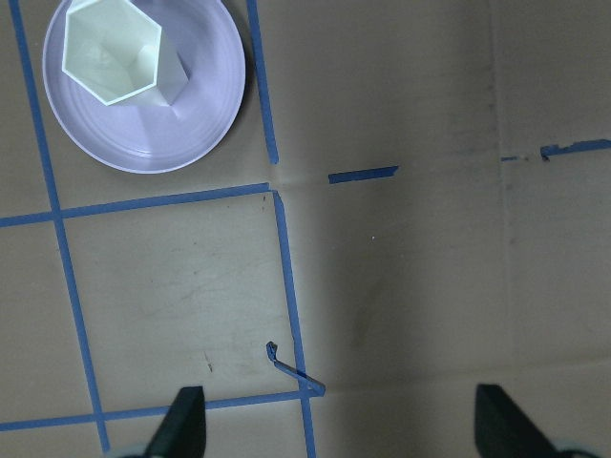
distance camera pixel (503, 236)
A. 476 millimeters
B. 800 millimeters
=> A
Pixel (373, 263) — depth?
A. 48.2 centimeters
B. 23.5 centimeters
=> A
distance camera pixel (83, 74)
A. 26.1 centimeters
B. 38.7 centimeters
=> B
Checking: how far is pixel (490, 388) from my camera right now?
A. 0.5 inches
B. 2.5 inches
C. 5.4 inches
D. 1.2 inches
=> C
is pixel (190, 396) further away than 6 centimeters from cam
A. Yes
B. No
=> A
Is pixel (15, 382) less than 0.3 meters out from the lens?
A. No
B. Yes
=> A
